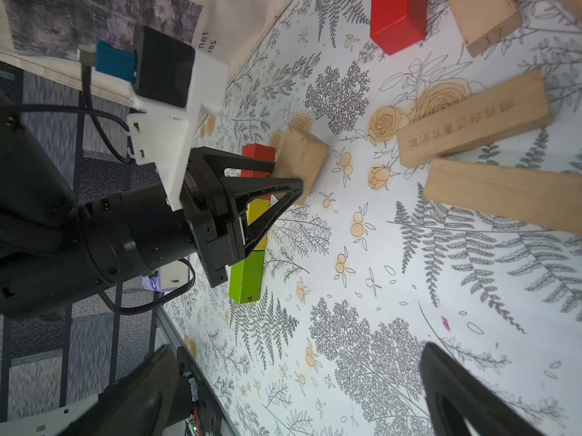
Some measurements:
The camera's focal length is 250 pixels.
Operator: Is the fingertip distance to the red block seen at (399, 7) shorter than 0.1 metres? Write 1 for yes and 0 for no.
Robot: 0
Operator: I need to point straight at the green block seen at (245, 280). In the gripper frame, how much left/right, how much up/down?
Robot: left: 0.062 metres; down: 0.115 metres
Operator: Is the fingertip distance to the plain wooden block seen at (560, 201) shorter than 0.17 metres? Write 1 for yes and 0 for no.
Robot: 1
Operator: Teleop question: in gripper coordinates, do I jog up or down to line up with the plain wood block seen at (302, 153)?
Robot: up
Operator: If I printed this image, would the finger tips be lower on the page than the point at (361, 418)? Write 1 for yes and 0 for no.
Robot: 0
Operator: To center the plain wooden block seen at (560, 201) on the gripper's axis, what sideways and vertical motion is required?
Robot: right: 0.122 metres; up: 0.041 metres
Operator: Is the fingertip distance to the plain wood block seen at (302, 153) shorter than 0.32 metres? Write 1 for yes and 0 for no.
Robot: 1
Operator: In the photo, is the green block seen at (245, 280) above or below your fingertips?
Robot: above
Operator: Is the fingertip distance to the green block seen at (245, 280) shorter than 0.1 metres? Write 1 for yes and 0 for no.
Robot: 0
